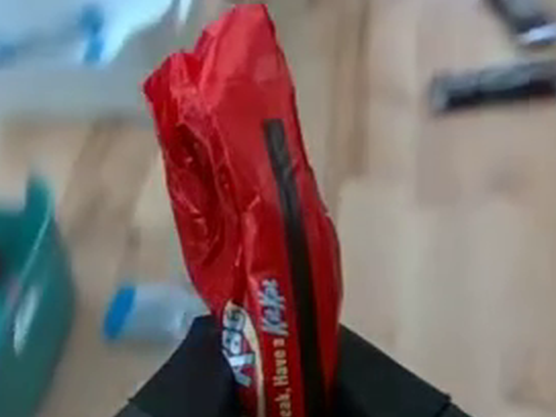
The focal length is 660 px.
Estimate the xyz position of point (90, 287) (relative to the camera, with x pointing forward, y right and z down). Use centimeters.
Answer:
(39.4, -11.5, 4.8)

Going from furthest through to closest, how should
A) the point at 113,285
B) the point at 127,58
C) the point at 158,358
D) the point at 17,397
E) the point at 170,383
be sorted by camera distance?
the point at 127,58 → the point at 113,285 → the point at 158,358 → the point at 17,397 → the point at 170,383

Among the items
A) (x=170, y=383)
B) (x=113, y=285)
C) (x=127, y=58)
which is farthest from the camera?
(x=127, y=58)

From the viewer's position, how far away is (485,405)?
325mm

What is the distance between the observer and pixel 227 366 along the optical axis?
84 mm

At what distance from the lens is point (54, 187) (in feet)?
1.484

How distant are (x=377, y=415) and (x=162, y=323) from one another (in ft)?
0.981

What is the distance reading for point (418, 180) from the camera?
421mm

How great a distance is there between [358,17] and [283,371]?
0.490 meters

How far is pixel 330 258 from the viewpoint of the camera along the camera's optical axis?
8.4 centimetres

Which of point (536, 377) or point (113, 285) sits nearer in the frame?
point (536, 377)

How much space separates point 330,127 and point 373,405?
0.393 metres

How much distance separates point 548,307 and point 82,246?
0.273m

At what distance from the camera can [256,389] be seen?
82mm

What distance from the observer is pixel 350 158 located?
439 mm

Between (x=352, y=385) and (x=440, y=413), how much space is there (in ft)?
0.038

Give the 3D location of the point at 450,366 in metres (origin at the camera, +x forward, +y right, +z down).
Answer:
(0.339, 0.085, 0.080)

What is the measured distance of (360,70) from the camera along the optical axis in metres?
0.494

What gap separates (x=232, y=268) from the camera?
85 mm

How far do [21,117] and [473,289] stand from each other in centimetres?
35.3

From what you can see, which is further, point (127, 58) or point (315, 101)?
point (315, 101)

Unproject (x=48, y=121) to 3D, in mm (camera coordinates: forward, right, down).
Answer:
(500, -178, -67)
